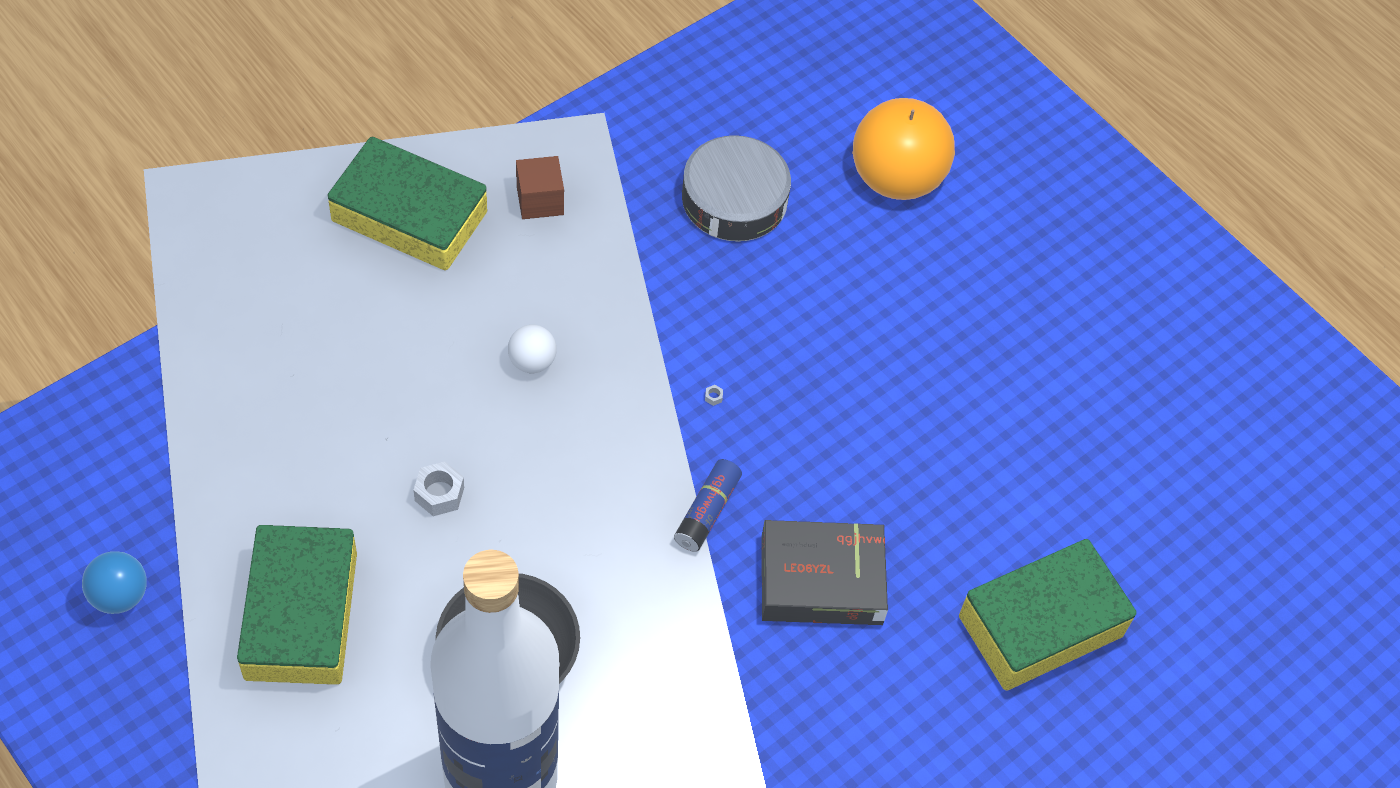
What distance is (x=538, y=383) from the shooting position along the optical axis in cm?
151.1

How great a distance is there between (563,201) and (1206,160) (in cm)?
114.6

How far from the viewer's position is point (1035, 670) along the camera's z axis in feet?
4.578

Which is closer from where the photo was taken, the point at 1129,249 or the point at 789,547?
the point at 789,547

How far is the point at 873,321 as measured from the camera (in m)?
1.562

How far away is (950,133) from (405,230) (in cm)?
43.4

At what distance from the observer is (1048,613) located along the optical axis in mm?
1396

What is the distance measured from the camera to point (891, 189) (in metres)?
1.588

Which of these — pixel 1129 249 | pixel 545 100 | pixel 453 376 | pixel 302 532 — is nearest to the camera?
pixel 302 532

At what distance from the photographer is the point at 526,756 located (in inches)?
48.49

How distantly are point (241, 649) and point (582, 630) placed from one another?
233mm

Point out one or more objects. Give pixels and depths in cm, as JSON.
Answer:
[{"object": "box", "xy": [824, 572], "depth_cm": 141.6}, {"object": "bottle", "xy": [496, 685], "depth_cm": 115.4}]

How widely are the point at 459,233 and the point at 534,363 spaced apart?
13.1 centimetres

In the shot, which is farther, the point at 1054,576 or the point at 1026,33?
the point at 1026,33

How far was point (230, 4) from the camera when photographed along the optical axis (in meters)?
2.483

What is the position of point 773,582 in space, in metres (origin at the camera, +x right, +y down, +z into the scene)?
(0.052, 0.132, 1.409)

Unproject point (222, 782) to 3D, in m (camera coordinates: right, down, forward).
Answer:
(-0.317, 0.258, 1.332)

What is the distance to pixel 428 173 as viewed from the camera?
61.61 inches
